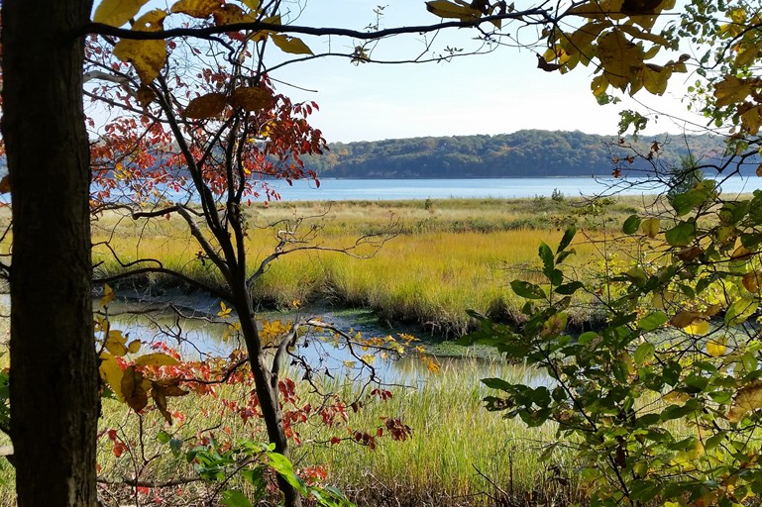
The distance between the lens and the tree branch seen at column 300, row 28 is 7.6 feet.
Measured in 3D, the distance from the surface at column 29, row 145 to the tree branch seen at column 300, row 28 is 2.9 feet.
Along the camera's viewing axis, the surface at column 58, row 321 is 7.7 feet out.
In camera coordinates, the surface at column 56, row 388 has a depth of 7.7 feet.
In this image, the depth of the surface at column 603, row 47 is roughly 7.6 feet.
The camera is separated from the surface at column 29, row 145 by 7.7 feet.
